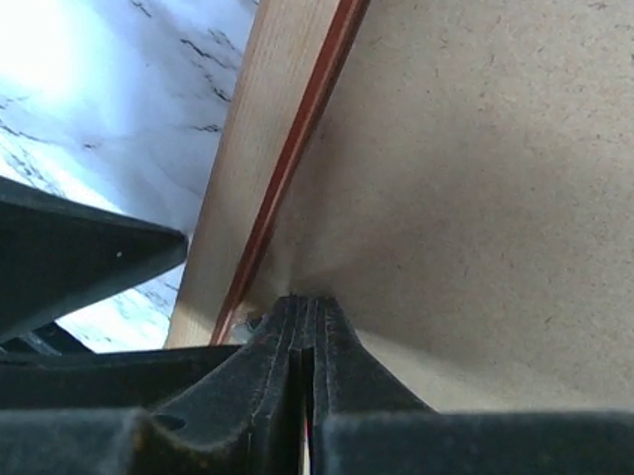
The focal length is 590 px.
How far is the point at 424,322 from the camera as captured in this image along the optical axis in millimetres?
137

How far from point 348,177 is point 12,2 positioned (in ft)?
0.38

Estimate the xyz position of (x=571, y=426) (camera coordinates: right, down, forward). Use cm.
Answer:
(1.5, 1.1, 3.3)

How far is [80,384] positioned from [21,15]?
11.9cm

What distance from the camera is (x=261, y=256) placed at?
0.15 meters

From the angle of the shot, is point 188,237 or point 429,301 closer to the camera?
point 429,301

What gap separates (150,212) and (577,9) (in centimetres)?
13.7

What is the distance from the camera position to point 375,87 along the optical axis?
112 mm

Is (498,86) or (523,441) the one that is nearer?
(523,441)

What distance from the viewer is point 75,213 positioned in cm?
14.8

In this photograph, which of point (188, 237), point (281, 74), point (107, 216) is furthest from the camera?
point (188, 237)

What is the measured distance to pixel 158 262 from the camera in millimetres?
170

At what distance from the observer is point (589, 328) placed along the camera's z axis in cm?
11.5

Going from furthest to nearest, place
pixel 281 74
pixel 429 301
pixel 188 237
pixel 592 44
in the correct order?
pixel 188 237 → pixel 429 301 → pixel 281 74 → pixel 592 44

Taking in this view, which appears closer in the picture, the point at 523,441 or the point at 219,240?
the point at 523,441

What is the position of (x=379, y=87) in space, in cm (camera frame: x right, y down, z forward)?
(1.2, -2.8, 11.1)

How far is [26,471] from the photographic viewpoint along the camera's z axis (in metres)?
0.03

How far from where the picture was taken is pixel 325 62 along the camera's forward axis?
110 mm

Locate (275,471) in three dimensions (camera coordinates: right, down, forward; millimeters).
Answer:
(-5, 26, 66)

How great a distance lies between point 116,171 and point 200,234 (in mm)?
52

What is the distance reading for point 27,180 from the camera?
0.21 metres

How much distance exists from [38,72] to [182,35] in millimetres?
63

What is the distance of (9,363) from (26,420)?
0.233 ft
